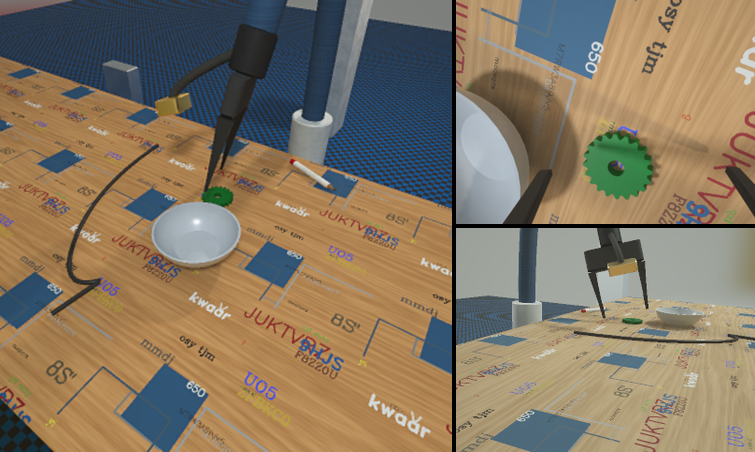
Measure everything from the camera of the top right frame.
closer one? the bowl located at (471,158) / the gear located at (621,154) The gear
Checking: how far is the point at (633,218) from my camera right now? ~15.7 cm
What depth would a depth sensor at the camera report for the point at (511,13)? ~14.9 cm
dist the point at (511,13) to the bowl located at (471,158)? ~14.2 cm
